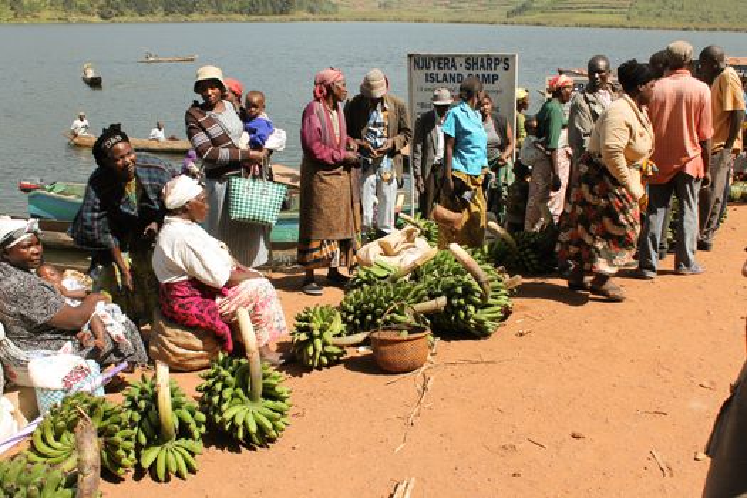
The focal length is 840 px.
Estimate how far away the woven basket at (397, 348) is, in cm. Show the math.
Endpoints: (370, 344), (431, 344)
Actual size ≈ 39.0 cm
Size in pixels = 431 - 370 = 61 px
Distance = focal length × actual size / size in pixels = 840 × 39.0 / 61 = 537.0 cm
